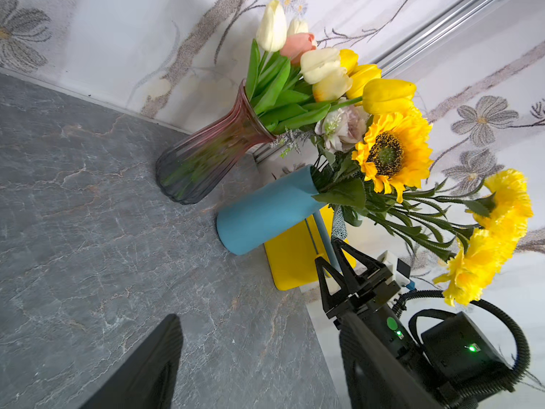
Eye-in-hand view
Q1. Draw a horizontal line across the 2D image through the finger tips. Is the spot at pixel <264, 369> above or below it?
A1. The spot at pixel <264, 369> appears below the finger tips in the 2D image.

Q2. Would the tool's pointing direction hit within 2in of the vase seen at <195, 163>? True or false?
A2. false

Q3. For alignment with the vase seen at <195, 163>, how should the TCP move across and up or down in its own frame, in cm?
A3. Move the gripper 10cm left and 5cm down.

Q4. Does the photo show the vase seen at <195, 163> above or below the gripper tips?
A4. The vase seen at <195, 163> appears above the gripper tips in the photo.

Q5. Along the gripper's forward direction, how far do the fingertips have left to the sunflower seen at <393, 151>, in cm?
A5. That'd be 20cm.

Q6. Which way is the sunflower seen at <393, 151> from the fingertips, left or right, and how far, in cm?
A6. Best guess: 15cm right.

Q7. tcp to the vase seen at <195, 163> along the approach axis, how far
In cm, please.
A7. 29cm or so.

